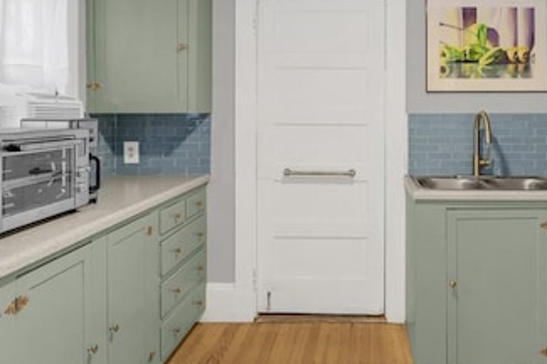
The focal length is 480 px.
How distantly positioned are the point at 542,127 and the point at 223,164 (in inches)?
81.4

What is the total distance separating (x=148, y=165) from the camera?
3.28 metres

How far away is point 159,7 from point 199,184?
1.06m

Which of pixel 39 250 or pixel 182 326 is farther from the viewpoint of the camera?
pixel 182 326

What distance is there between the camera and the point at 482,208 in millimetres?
2334

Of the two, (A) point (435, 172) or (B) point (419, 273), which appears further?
(A) point (435, 172)

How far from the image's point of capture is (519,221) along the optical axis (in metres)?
2.31

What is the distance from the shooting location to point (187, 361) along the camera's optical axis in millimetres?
2856

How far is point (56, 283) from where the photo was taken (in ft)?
5.85

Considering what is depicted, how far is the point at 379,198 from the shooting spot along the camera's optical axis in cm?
302

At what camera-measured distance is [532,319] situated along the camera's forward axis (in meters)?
2.36

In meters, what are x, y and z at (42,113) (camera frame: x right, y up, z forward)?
(-0.96, 0.31, 2.28)

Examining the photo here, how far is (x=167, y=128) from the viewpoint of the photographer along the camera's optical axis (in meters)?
3.24

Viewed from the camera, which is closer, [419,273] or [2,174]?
[2,174]

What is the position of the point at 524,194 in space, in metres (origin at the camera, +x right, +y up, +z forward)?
(1.26, -0.07, 2.27)

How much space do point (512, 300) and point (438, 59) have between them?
1.46 metres

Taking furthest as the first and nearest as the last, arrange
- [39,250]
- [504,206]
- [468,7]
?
1. [468,7]
2. [504,206]
3. [39,250]

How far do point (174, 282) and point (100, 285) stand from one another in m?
0.74

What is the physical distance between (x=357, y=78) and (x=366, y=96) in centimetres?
13

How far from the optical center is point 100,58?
2960 mm

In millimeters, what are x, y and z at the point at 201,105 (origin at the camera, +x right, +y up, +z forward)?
(-416, 475, 3001)

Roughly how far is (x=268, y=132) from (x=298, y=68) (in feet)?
1.48

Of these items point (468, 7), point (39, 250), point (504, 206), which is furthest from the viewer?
point (468, 7)
